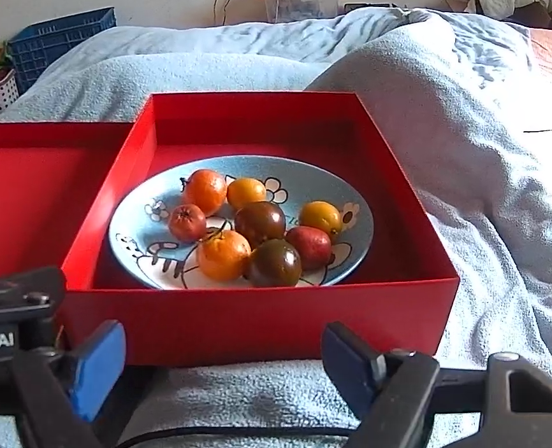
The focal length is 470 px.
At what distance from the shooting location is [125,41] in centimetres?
107.9

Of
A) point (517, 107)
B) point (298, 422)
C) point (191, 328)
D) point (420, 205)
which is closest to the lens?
point (298, 422)

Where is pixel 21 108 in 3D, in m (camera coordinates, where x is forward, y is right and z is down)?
(0.546, -0.332, -0.154)

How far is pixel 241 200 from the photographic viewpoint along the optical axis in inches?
15.71

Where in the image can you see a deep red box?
[261,327]

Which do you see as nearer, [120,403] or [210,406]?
[210,406]

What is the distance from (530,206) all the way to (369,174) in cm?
18.9

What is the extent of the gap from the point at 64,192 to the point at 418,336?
1.168 feet

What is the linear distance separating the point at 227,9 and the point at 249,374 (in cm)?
207.1

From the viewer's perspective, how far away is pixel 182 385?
256 millimetres

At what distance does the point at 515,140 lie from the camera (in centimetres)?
48.8

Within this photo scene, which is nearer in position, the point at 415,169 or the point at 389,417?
the point at 389,417

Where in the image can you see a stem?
(215, 231)

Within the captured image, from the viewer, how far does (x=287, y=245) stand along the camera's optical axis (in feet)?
1.046

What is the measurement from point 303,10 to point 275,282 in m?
1.813

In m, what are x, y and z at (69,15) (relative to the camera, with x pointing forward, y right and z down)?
(1.902, -0.943, -0.979)

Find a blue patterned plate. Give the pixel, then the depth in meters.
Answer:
(356, 212), 0.378 meters

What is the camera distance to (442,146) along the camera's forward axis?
1.625 ft

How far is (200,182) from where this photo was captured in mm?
387

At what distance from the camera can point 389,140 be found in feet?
1.733

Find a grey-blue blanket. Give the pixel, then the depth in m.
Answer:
(503, 231), 0.462 m
